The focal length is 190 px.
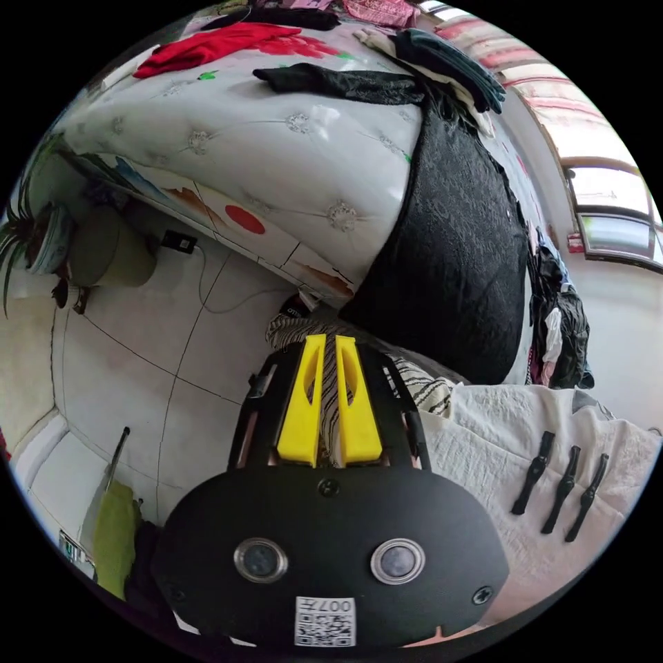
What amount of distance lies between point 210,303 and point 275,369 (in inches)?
36.60

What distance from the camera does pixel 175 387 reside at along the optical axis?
0.743 m

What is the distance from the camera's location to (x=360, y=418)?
0.239 ft

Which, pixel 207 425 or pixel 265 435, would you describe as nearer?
pixel 265 435

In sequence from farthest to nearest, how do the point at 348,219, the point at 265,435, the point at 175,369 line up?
the point at 175,369, the point at 348,219, the point at 265,435

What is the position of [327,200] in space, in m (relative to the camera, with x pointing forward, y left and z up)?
(0.176, 0.007, 0.144)

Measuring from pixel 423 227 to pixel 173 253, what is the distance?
104.0 cm

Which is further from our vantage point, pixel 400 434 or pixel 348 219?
pixel 348 219

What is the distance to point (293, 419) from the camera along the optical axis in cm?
7.1

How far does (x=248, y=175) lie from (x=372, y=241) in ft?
0.530

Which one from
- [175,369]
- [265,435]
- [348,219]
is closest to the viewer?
[265,435]

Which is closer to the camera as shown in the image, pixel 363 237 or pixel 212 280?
pixel 363 237

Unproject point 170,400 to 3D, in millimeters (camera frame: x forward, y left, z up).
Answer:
(728, 817, -316)

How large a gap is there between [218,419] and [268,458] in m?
1.060

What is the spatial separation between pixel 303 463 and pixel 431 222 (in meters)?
0.295

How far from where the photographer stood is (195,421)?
79.5cm

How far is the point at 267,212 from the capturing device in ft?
0.687

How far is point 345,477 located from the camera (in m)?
0.049

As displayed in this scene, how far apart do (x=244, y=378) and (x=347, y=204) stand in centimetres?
93.6

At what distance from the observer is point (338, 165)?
159 millimetres

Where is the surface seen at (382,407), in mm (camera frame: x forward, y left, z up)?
(77, -20, -29)

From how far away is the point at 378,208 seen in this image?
19.0 centimetres

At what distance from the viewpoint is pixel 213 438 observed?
2.760ft
